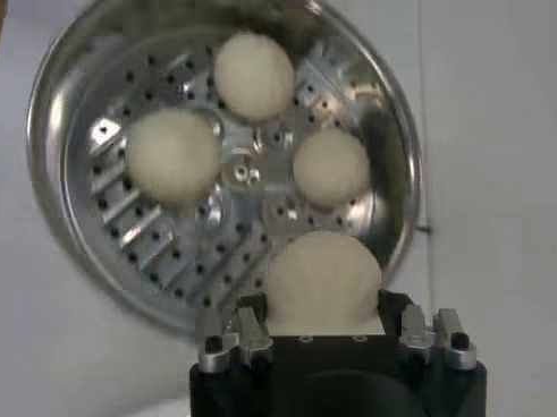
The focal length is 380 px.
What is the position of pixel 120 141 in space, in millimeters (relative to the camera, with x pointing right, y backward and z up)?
(-130, -321, 56)

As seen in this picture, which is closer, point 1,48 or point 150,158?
point 150,158

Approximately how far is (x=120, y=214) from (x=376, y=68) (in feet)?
0.847

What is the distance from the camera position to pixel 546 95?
0.430 metres

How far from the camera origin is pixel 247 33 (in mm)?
365

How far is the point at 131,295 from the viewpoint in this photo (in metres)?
0.288

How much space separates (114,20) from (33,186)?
142mm

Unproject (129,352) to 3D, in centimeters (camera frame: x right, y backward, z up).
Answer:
(-16.4, -42.4, -16.1)

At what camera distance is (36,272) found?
414mm

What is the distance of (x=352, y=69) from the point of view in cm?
35.7

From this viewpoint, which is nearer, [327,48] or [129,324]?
[327,48]

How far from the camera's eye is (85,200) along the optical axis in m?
0.299

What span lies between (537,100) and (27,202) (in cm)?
60.8

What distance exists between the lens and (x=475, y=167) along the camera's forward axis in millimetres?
522

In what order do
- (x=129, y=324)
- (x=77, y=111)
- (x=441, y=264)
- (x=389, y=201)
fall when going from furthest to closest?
(x=441, y=264) → (x=129, y=324) → (x=389, y=201) → (x=77, y=111)

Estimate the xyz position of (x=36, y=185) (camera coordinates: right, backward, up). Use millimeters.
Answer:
(-142, -231, 14)

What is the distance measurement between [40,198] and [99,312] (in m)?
0.235

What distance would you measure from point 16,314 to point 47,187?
0.236 metres

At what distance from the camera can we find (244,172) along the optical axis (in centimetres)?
34.9

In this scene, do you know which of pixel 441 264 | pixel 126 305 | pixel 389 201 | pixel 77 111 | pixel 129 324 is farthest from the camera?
pixel 441 264

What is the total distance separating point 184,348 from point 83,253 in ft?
0.695

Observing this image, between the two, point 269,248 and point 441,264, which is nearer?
point 269,248

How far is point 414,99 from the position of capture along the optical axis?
0.629 m
